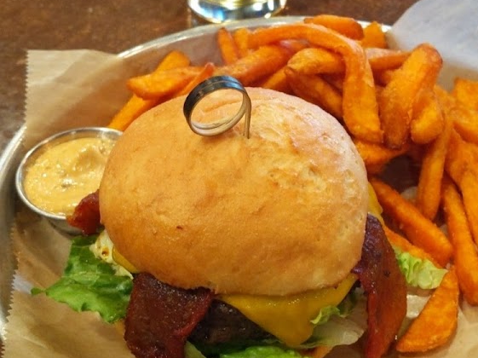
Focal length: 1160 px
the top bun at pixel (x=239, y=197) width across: 4 inches
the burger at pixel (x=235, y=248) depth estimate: 17 inches
